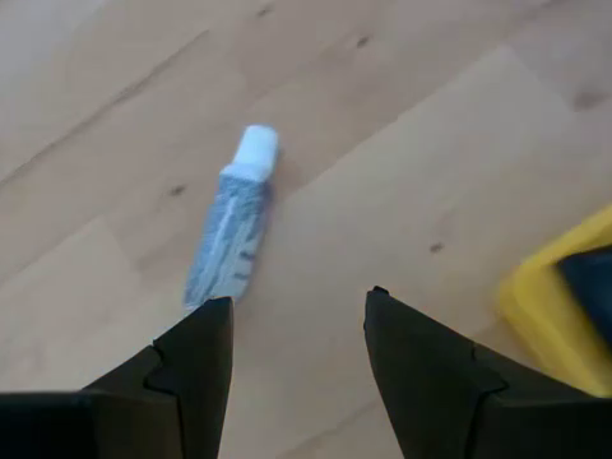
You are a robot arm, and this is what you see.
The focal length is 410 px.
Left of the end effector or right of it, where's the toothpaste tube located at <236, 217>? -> Left
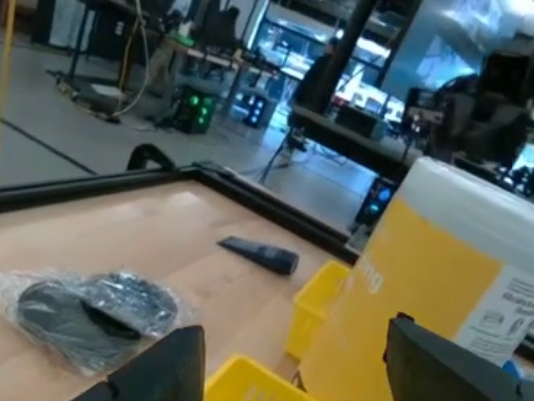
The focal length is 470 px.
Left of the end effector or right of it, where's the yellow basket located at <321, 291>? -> Right
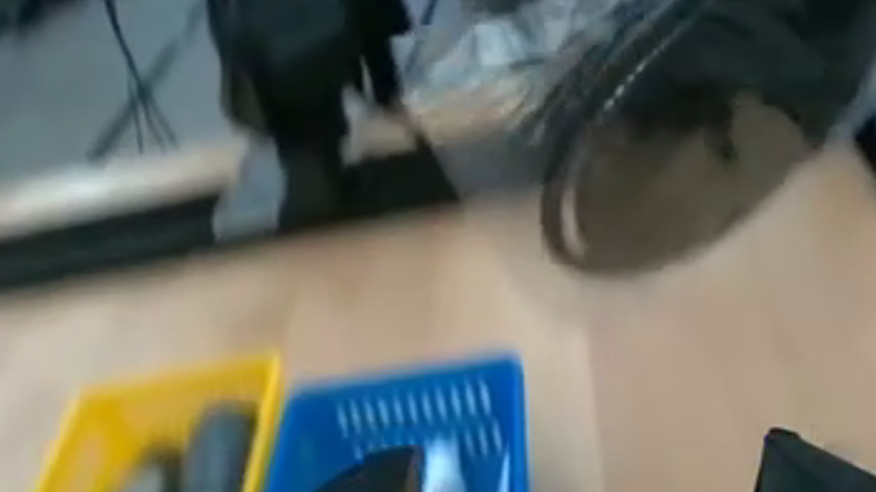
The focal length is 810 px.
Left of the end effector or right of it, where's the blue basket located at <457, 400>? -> Left
